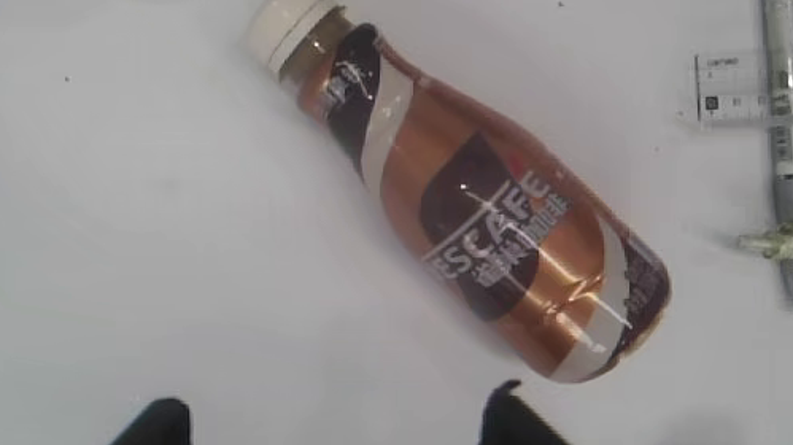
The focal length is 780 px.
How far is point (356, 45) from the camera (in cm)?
25.3
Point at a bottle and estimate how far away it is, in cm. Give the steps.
Position in the image: (483, 205)
Edge pixels: (268, 0), (633, 349)
Span in the image = √((633 − 268)² + (349 − 0)²) = 505 px
True span ≈ 16.1 cm
Distance from the camera = focal length × true span ÷ span in the image = 780 × 16.1 ÷ 505 = 24.9 cm
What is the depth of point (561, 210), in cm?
24.6
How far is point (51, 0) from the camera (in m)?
0.283
